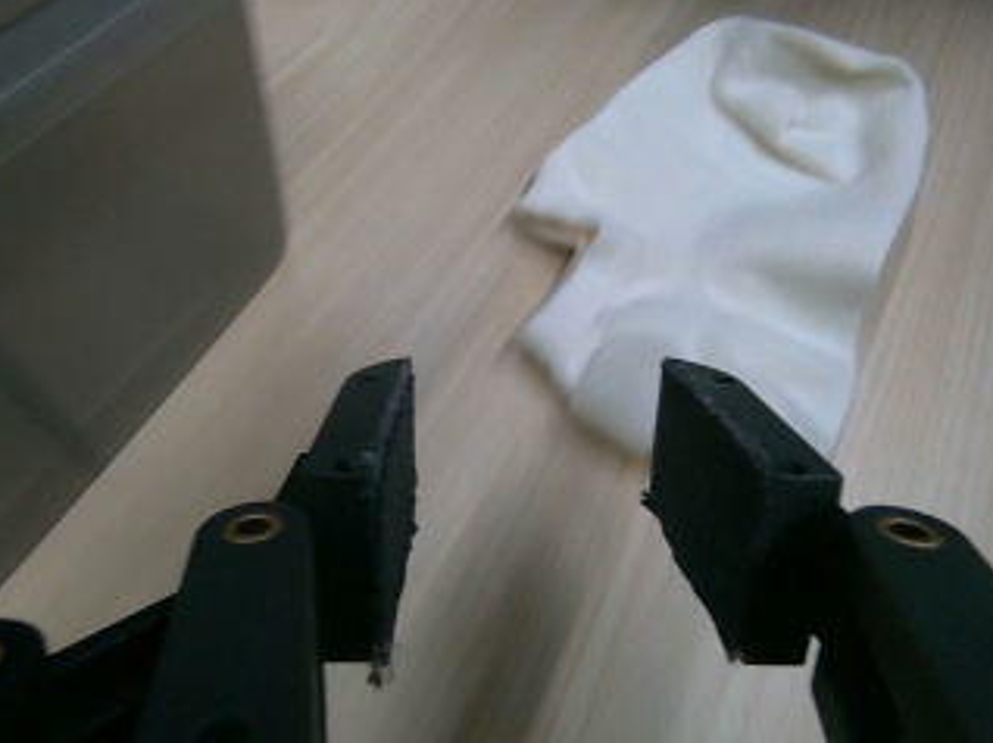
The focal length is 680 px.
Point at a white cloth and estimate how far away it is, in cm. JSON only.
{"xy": [729, 188], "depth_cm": 18.6}
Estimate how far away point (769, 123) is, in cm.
19.9
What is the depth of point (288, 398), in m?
0.14
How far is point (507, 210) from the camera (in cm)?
17.7
